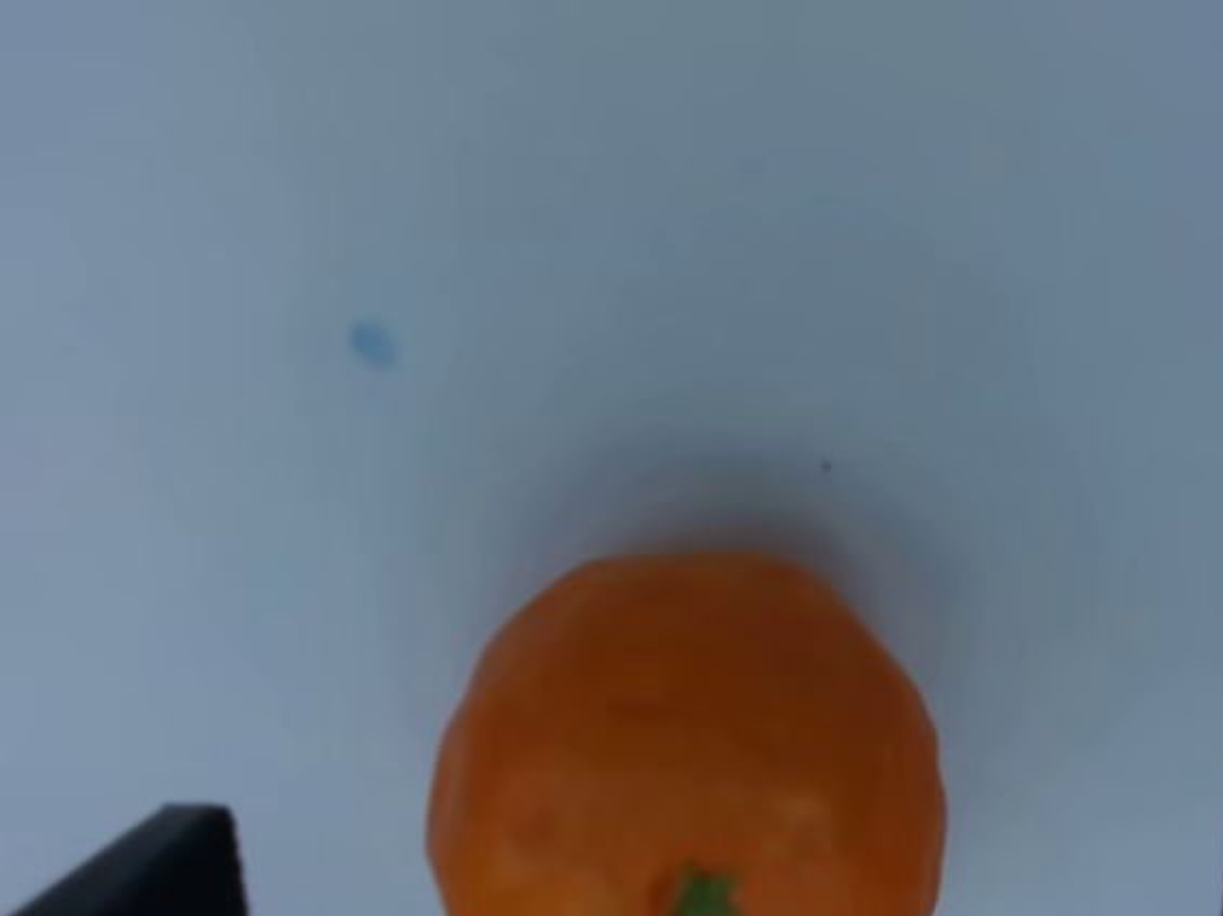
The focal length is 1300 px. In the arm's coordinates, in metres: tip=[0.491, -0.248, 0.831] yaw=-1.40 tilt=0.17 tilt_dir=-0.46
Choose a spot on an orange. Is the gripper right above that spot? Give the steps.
Orange: at (685, 813)
Spot straight below the gripper: (690, 686)
Error right in the picture: about -0.001 m
Error up in the picture: about -0.014 m
Picture right, in the arm's axes = (cos(yaw), sin(yaw)) = (cos(-1.40), sin(-1.40)) = (0.170, -0.985)
Picture up, in the arm's axes = (-sin(yaw), cos(yaw)) = (0.985, 0.170)
Move = error right * picture right + error up * picture up = -0.001 * (0.170, -0.985) + (-0.014) * (0.985, 0.170) = (-0.014, -0.001) m
Goal = tip + move = (0.491, -0.248) + (-0.014, -0.001) = (0.477, -0.249) m
Distance to move = sqrt((-0.014)^2 + (-0.001)^2) = 0.014 m
Lined up (within 0.02 m)? 0.014 < 0.02, so yes
